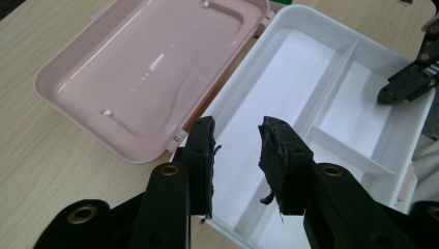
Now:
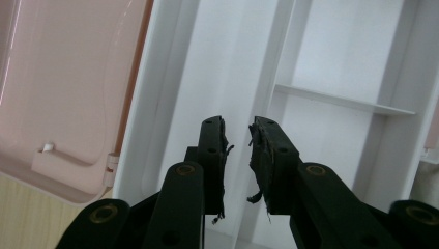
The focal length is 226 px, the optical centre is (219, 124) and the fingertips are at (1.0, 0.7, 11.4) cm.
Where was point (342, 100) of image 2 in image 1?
[348, 150]
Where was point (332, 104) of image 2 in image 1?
[340, 157]
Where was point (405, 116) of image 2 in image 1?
[386, 176]
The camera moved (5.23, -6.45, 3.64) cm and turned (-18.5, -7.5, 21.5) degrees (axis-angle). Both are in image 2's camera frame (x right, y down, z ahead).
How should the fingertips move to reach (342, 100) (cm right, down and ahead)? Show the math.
Match in image 1: (348, 150)
Lens distortion: small
Without the rotation = (348, 150) rotated by (18.5, 7.5, -21.5) degrees = (385, 13)
Disparity in y = 13 - 100 = -87 px
Pixels from centre = 13 - 124 = -111 px
Depth = (focal length * move down - pixels from centre * move ahead) / disparity = (226 * (-6.45) - (-111) * 3.64) / (-87) = (-1457.7 - (-404.04)) / (-87) = -1053.66 / (-87) = 12.1 cm
Right of the camera = (x - centre x) * depth / focal length = (342 - 219) * 12.1 / 226 = 6.6 cm
Down from the camera = (y - centre y) * depth / focal length = (100 - 124) * 12.1 / 226 = -1.3 cm
Offset = (right, down, depth) - fingertips = (6.6, -1.3, 12.1) - (1.0, 0.7, 11.4) = (5.6, -2.0, 0.7) cm
Is that point where the fingertips would close? no
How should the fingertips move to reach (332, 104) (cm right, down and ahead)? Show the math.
Match in image 1: (340, 157)
Lens distortion: small
Without the rotation = (340, 157) rotated by (18.5, 7.5, -21.5) degrees = (376, 25)
Disparity in y = 25 - 104 = -79 px
Pixels from centre = 25 - 124 = -99 px
Depth = (focal length * move down - pixels from centre * move ahead) / disparity = (226 * (-6.45) - (-99) * 3.64) / (-79) = (-1457.7 - (-360.36)) / (-79) = -1097.34 / (-79) = 13.9 cm
Right of the camera = (x - centre x) * depth / focal length = (332 - 219) * 13.9 / 226 = 7.0 cm
Down from the camera = (y - centre y) * depth / focal length = (104 - 124) * 13.9 / 226 = -1.2 cm
Offset = (right, down, depth) - fingertips = (7.0, -1.2, 13.9) - (1.0, 0.7, 11.4) = (6.0, -1.9, 2.5) cm
Is that point where the fingertips would close? no
